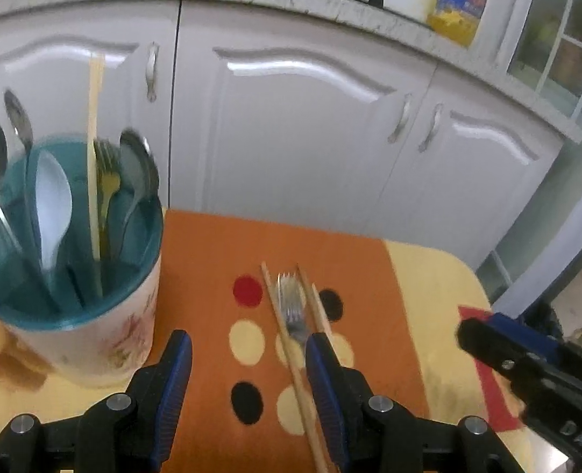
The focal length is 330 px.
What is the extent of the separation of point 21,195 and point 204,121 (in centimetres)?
44.2

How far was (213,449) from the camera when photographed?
0.192m

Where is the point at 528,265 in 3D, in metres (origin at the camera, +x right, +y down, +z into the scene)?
(0.684, 0.065, 0.766)

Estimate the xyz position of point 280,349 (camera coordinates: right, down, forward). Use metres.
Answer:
(-0.008, 0.095, 0.267)

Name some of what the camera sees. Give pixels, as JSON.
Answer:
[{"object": "glass-paned door", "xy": [574, 13]}]

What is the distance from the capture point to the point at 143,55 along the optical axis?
45.6 centimetres

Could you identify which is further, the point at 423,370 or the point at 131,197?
the point at 423,370

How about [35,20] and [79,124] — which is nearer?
[35,20]

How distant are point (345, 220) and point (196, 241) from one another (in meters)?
0.477

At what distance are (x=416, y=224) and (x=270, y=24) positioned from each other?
55.4 cm

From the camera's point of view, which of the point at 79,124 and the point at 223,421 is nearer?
the point at 223,421

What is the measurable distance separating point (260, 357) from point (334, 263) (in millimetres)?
143

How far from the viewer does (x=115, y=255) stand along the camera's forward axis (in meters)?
0.196

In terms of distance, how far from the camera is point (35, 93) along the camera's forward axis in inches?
17.85

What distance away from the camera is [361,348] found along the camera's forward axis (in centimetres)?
28.8

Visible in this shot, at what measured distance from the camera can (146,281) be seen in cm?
15.3

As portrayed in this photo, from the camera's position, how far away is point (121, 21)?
40.5cm

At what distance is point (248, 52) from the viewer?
48.3 cm
